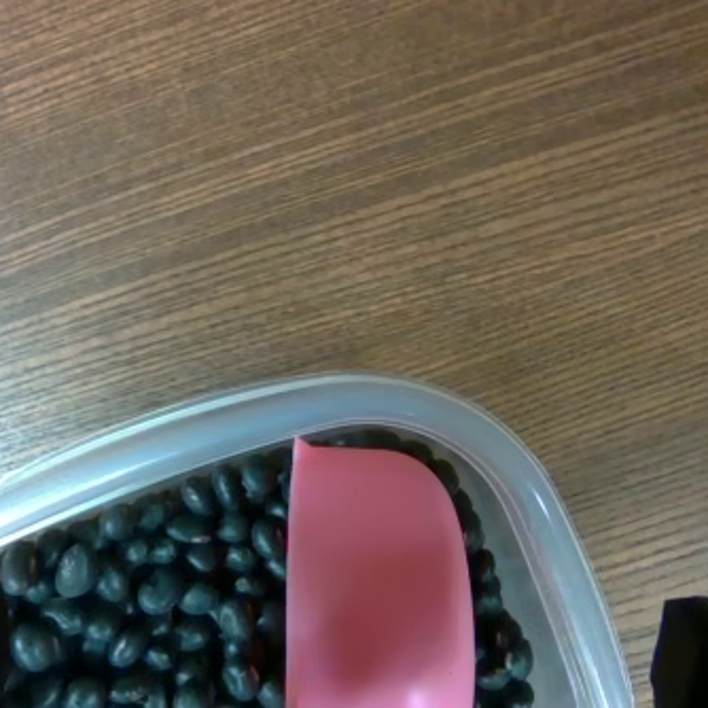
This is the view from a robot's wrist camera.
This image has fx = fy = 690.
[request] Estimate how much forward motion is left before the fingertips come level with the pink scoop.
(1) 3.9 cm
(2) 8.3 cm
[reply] (1) 3.9 cm
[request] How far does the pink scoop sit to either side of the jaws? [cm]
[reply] Right by 0.8 cm.
